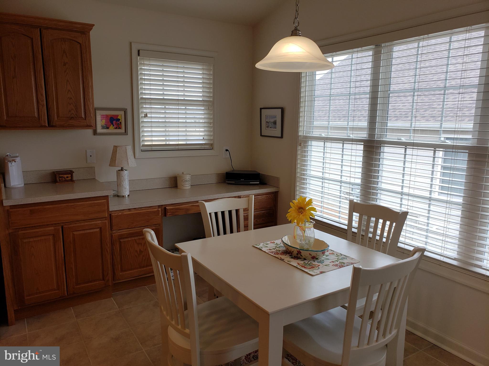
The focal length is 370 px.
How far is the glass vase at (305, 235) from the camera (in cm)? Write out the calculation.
Opposite edges: (306, 221), (305, 249)
Actual size ≈ 15.4 cm
Apparent size = √((306 - 305)² + (249 - 221)²) = 28 px
Depth = focal length · actual size / apparent size = 370 · 15.4 / 28 = 203.5 cm
